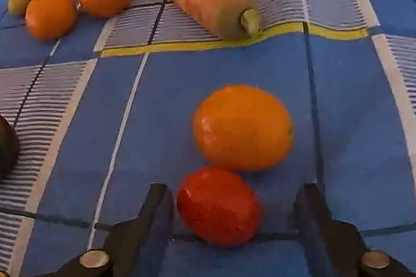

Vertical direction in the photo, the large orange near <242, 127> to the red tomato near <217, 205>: down.
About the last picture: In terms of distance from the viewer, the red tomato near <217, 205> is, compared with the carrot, closer.
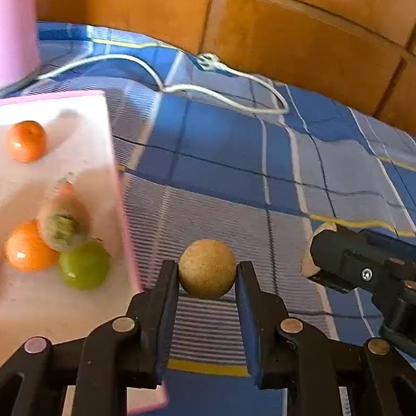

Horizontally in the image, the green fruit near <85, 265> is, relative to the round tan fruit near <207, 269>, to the left.
